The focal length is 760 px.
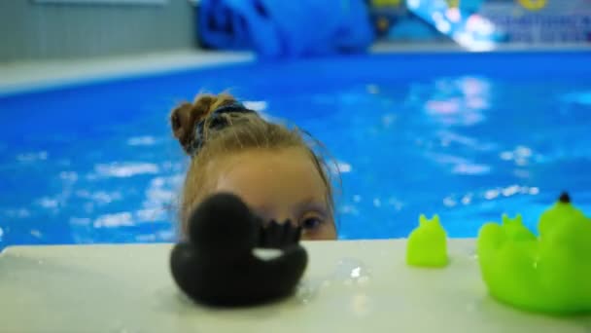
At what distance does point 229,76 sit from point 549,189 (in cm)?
298

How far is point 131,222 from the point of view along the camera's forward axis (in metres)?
2.54

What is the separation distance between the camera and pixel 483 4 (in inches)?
322

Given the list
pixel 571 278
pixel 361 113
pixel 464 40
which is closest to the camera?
pixel 571 278

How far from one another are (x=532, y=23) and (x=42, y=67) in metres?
5.37

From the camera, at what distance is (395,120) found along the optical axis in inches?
162

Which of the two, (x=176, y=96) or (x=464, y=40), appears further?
(x=464, y=40)

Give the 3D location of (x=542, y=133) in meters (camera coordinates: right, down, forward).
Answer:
(1.21, -0.16, 3.73)

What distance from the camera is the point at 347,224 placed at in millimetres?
2598

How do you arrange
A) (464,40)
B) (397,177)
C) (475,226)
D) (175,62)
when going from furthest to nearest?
(464,40) → (175,62) → (397,177) → (475,226)

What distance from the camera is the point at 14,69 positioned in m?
4.57

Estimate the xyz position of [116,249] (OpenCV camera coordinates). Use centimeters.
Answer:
(-17, 8, 72)

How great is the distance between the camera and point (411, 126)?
13.0 ft

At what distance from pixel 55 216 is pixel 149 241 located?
1.24 feet

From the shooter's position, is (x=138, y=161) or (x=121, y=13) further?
(x=121, y=13)

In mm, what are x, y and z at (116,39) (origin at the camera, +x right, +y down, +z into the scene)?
(-1471, -1040, 6273)

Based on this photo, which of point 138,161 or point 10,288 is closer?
point 10,288

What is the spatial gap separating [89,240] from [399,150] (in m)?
1.54

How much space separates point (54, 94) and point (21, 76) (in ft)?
1.27

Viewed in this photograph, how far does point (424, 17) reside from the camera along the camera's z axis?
8250 mm

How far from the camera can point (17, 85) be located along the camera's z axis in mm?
3689

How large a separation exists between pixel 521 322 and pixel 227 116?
94 centimetres

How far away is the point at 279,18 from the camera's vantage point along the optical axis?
263 inches
